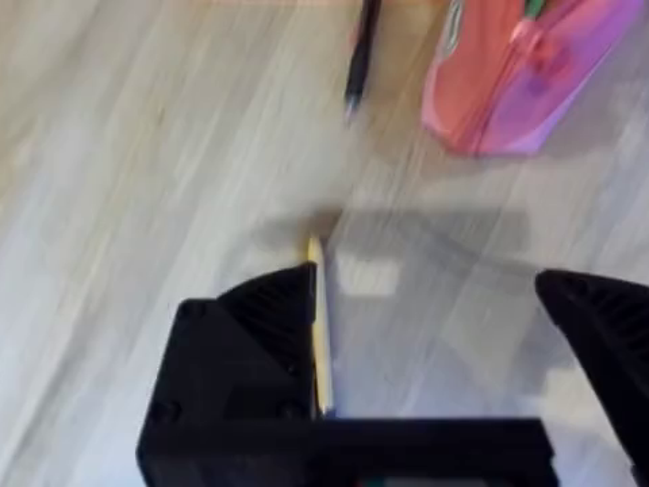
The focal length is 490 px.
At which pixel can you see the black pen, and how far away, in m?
[360, 56], 0.328 m

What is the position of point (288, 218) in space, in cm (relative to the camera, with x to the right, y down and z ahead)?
(-2.4, -1.7, 33.3)

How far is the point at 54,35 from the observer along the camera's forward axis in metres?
0.362

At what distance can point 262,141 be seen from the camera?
1.109 ft

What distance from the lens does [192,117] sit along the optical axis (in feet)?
1.131

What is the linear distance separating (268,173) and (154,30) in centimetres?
13.5

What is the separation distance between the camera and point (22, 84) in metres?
0.362

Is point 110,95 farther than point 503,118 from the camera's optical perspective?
Yes

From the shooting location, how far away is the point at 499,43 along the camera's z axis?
237mm

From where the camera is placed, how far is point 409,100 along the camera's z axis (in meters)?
0.329

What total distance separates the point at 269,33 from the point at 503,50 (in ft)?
0.561

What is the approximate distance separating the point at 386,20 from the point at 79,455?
366 mm

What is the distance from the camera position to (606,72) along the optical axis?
1.039 ft

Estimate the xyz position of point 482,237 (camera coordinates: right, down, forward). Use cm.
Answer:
(10.1, -0.4, 31.8)

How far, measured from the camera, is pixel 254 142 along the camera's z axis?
0.338 metres

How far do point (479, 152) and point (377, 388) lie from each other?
0.161m

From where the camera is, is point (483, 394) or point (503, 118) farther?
point (483, 394)

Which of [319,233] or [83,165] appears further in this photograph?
[83,165]
